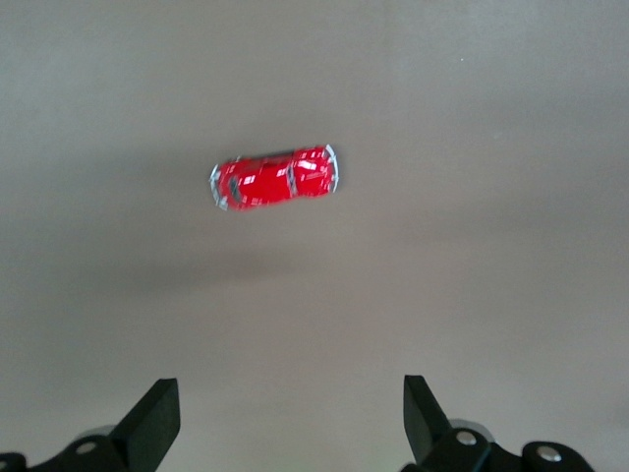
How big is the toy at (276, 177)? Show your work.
True size ≈ 12.3 cm
Edges: (212, 189), (338, 166)
Apparent size = √((338 − 212)² + (189 − 166)²) = 128 px
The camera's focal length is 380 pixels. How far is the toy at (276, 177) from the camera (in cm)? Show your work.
Distance from the camera = focal length × true size / apparent size = 380 × 12.3 / 128 = 36.5 cm
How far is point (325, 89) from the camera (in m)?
0.342
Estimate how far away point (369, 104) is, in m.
0.349
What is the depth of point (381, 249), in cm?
40.5
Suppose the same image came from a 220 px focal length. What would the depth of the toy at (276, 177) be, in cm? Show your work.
Distance from the camera = focal length × true size / apparent size = 220 × 12.3 / 128 = 21.1 cm
